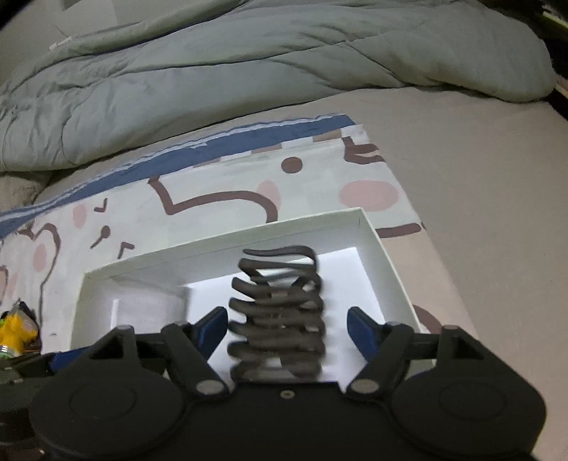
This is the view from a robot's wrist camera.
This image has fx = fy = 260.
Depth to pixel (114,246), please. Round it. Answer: 26 cm
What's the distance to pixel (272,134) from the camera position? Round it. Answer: 35 cm
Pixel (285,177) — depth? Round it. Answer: 30 cm
